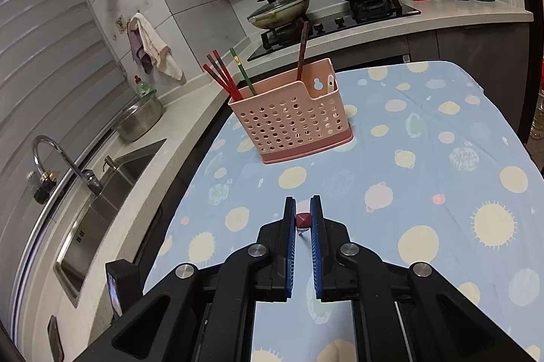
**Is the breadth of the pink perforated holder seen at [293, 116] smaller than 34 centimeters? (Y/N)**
Y

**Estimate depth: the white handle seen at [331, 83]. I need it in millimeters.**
411 millimeters

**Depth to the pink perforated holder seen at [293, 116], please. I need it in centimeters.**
39.1 centimeters

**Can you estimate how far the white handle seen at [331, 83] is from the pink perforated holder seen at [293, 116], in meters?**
0.094 meters

